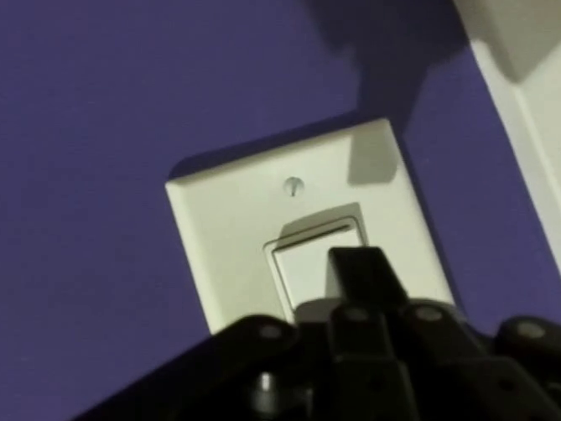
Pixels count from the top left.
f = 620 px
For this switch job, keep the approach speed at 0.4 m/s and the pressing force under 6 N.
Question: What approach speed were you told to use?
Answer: 0.4 m/s

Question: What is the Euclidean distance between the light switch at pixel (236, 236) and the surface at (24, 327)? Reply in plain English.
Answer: A straight line from the light switch at pixel (236, 236) to the surface at (24, 327) would be 0.07 meters long.

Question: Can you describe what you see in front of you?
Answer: A pale switch plate with a rocker and a visible screw is mounted on a purple-blue wall, and it looks tilted from this angle. A dark gripper comes in from the bottom and covers part of the plate. There is a white trim or frame along the right side, and shadows fall across the wall and plate.

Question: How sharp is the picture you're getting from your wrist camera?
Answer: Somewhat soft and blurry

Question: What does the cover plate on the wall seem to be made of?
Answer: Smooth plastic, by the look of it

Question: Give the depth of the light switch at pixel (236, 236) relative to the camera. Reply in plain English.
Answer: The scene depth at the light switch at pixel (236, 236) is 0.20 meters.

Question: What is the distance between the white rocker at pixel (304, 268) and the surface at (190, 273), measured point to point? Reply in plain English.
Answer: The distance separating the white rocker at pixel (304, 268) and the surface at (190, 273) is roughly 0.04 meters.

